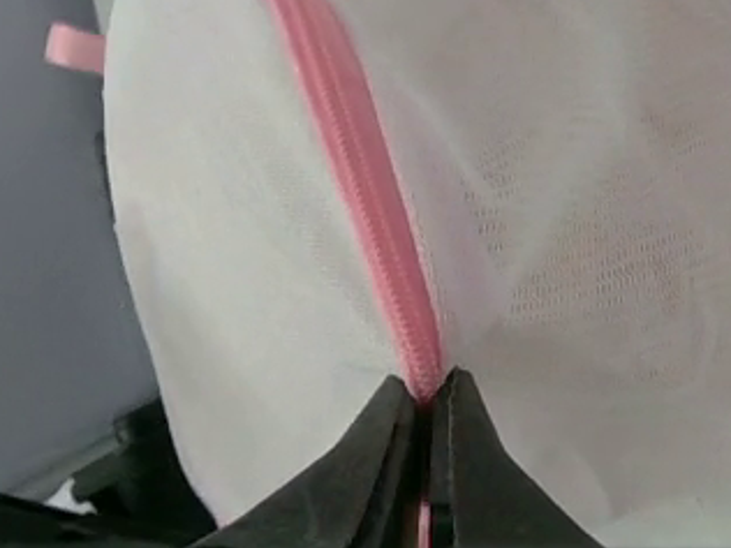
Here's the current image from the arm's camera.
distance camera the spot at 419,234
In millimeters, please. 138 mm
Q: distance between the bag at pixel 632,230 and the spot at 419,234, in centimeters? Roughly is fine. 5 cm
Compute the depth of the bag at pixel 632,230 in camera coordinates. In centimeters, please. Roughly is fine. 16 cm
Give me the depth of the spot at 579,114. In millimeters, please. 164 mm
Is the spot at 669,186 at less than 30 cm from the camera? yep
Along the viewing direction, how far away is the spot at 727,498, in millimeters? 336 mm
